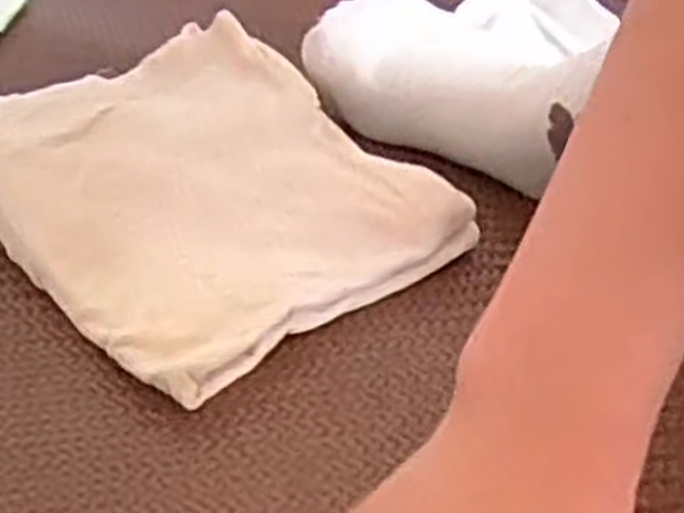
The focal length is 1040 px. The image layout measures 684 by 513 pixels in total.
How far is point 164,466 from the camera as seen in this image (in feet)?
1.195

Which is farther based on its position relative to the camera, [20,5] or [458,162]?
[20,5]

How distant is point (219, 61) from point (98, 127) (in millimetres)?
88

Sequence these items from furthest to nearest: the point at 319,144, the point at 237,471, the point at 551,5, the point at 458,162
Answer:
1. the point at 551,5
2. the point at 458,162
3. the point at 319,144
4. the point at 237,471

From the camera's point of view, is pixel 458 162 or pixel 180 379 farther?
pixel 458 162

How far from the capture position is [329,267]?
44.4cm

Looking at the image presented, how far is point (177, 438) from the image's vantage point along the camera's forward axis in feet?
1.236

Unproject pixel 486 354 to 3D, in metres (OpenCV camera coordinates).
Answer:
(0.036, 0.025, 0.261)

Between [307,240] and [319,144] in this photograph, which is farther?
[319,144]

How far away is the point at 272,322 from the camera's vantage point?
1.341 ft

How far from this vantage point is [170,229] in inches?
17.86

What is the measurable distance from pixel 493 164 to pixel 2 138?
0.248 metres

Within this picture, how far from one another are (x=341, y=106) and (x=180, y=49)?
9.2 centimetres

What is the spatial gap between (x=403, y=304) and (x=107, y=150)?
157mm

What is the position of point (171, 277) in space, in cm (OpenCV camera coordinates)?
(-7.1, 0.9, 42.9)

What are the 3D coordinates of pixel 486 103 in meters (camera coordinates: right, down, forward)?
(0.072, -0.076, 0.531)

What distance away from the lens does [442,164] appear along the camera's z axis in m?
0.569

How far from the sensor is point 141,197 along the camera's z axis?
464 millimetres

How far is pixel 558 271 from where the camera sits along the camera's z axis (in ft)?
0.852

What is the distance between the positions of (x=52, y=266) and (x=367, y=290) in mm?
133

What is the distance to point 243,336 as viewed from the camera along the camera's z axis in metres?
0.404

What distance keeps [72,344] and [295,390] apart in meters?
0.096

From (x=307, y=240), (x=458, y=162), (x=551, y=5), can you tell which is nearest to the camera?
(x=307, y=240)
